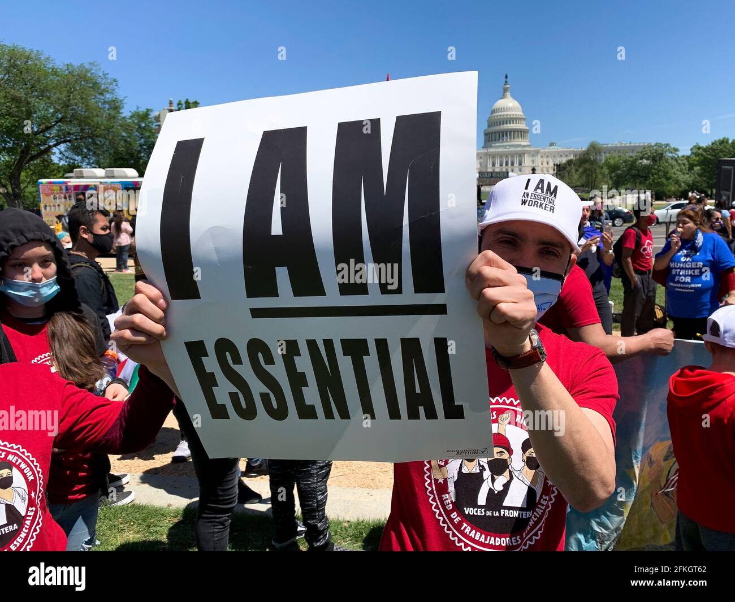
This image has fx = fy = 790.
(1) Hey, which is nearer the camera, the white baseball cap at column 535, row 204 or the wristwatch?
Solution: The wristwatch.
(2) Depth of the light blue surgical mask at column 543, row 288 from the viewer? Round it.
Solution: 5 ft.
